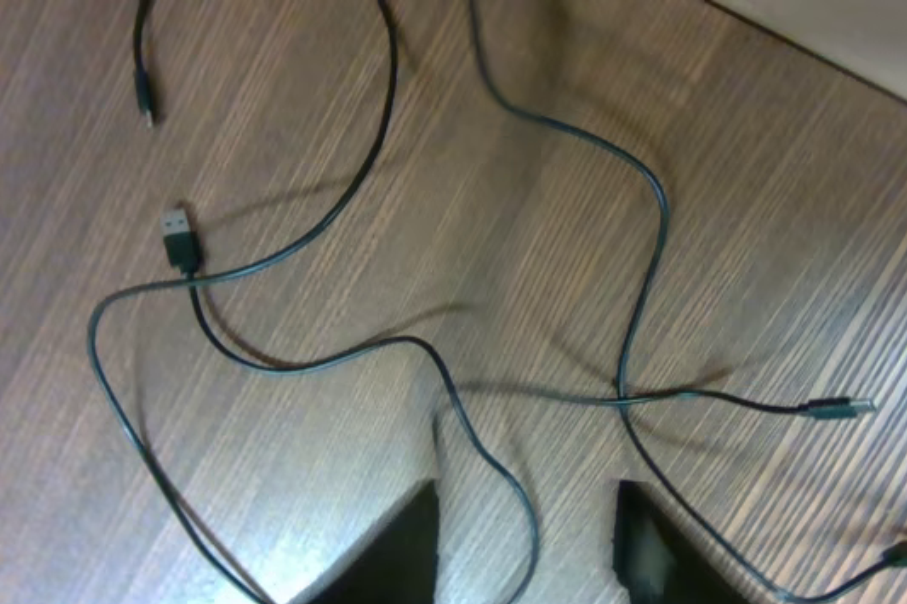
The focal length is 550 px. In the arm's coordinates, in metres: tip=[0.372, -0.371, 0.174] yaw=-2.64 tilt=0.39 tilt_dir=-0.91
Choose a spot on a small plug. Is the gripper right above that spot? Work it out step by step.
Small plug: at (179, 237)
Spot straight below the gripper: (560, 358)
Offset right in the image ≈ -0.200 m
Offset up in the image ≈ 0.060 m
Image right, in the arm's axes = (cos(yaw), sin(yaw)) = (cos(-2.64), sin(-2.64)) = (-0.877, -0.481)
Image up, in the arm's axes = (-sin(yaw), cos(yaw)) = (0.481, -0.877)
Move = offset right · image right + offset up · image up = -0.200 · (-0.877, -0.481) + 0.060 · (0.481, -0.877) = (0.204, 0.044) m
Goal = tip + move = (0.372, -0.371) + (0.204, 0.044) = (0.576, -0.327) m
Length of the move = √(0.204² + 0.044²) = 0.209 m
Lined up (within 0.02 m)? 0.209 ≥ 0.02, so no
